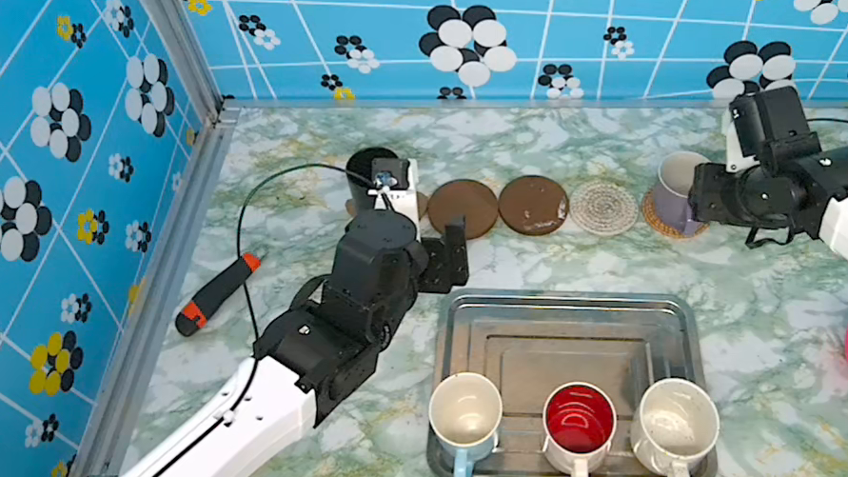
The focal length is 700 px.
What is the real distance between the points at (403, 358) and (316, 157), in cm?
39.3
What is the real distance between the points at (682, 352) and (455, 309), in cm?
31.3
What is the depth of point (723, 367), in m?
0.926
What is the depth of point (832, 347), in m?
0.946
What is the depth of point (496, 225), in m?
1.069
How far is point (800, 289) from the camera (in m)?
1.004
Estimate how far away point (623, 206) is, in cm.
108.6
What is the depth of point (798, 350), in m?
0.938
